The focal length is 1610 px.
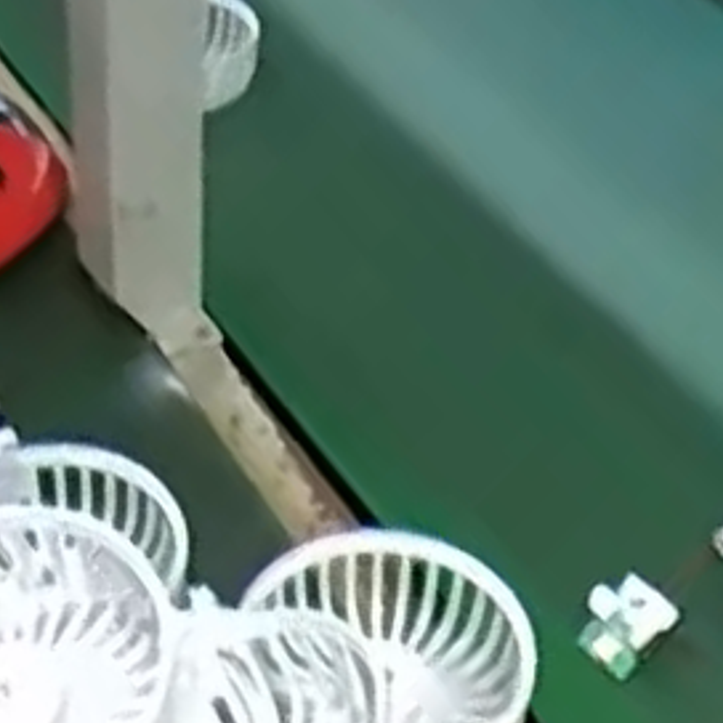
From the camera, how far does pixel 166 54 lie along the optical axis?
1.920ft

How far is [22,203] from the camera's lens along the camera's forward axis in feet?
2.20

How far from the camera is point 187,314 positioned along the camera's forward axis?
0.64m

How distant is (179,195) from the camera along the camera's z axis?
63.5 centimetres

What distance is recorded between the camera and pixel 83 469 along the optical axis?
547mm

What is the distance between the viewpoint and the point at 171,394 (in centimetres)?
62.1

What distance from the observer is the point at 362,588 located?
0.53 metres

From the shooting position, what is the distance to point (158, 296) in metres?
0.64

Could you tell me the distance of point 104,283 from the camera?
631 mm
